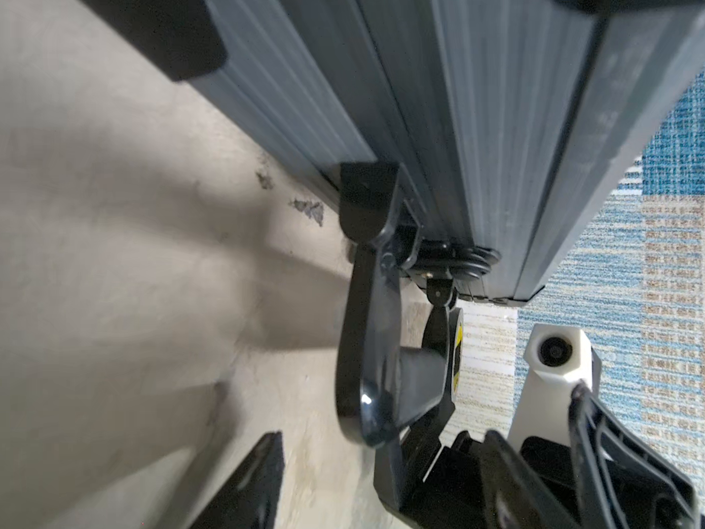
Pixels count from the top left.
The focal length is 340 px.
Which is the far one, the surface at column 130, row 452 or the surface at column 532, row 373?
surface at column 532, row 373
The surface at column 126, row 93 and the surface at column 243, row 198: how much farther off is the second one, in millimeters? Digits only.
32
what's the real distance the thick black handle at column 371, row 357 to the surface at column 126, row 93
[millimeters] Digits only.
69
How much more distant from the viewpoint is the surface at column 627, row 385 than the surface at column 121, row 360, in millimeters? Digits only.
320
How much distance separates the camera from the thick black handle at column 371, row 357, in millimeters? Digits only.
76
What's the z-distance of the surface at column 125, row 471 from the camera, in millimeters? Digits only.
76
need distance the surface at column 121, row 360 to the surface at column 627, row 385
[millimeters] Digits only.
517
